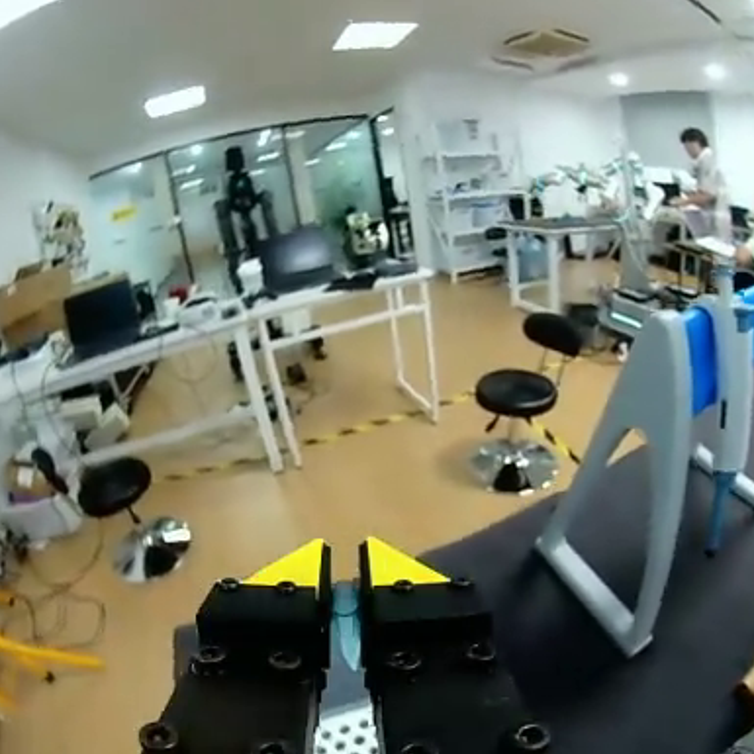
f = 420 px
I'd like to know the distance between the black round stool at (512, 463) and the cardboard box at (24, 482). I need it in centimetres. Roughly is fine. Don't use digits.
two hundred eighteen centimetres

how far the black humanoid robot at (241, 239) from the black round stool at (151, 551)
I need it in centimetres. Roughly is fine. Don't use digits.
two hundred twenty-two centimetres

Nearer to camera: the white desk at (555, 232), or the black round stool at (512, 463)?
the black round stool

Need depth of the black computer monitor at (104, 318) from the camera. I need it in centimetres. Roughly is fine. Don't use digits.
one hundred sixty-one centimetres

